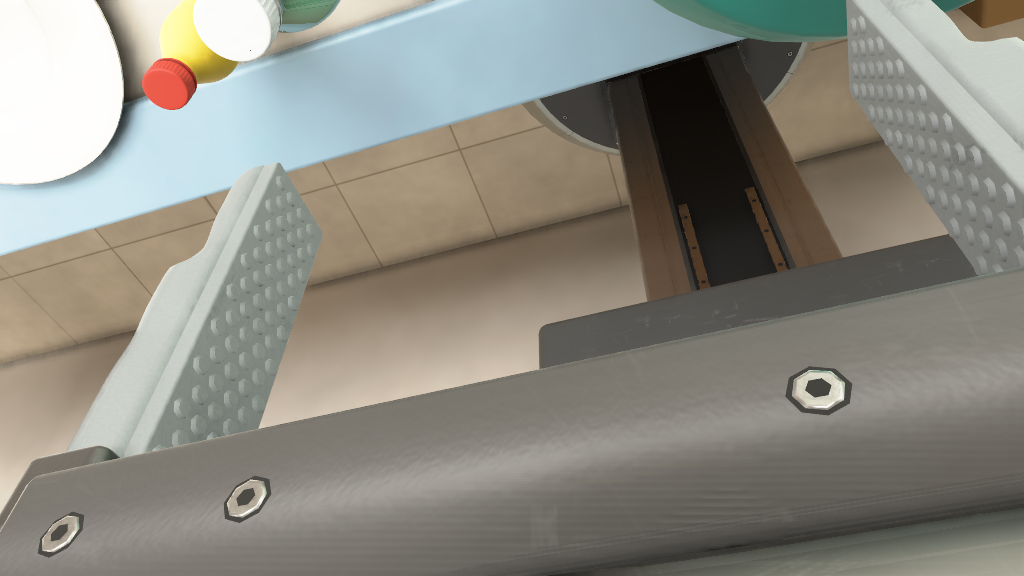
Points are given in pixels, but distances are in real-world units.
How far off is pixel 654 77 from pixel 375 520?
3.981ft

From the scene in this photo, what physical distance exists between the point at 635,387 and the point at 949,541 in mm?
25

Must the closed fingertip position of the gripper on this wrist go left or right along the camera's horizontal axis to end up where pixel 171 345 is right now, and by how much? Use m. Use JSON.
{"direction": "left", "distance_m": 0.060}

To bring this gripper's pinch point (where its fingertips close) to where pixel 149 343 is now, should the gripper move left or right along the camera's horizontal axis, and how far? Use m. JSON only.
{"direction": "left", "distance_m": 0.065}

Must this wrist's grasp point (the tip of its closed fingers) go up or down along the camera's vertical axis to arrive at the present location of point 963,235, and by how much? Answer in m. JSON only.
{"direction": "down", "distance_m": 0.025}

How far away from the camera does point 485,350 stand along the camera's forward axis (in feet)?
4.958

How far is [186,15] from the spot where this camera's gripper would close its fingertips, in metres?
0.350

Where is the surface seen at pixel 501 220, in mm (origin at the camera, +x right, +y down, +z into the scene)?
(-24, -157, 1751)

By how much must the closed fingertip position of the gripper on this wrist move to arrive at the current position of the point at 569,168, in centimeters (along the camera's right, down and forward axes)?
(11.8, -23.1, 150.7)

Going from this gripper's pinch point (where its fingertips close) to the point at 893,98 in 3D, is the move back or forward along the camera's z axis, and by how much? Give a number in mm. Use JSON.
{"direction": "back", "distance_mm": 30}

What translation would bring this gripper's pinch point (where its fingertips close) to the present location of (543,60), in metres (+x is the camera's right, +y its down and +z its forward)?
(0.014, -0.131, 0.389)

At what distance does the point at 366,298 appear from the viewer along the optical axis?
1772mm

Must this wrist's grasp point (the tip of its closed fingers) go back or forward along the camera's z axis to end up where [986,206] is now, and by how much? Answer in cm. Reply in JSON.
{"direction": "back", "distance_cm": 5.5}

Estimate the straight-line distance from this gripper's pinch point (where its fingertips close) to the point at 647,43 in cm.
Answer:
41.4

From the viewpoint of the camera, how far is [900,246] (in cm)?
51.4

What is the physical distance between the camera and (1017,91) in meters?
0.096

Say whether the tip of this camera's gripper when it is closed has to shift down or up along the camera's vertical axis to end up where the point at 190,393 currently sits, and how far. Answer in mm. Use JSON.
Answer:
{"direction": "down", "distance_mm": 48}

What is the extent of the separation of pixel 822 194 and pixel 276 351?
1566mm

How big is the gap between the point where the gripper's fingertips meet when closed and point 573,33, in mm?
404

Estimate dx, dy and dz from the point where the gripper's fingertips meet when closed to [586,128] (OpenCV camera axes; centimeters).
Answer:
(12.1, -24.5, 115.7)
